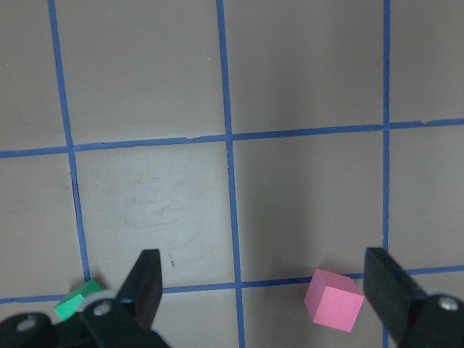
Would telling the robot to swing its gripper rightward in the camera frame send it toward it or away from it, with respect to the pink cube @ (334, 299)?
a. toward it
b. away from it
a
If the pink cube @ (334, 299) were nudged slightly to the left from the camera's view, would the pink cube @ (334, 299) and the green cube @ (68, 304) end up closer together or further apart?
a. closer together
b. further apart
a
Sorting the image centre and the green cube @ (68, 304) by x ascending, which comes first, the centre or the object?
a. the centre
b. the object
b
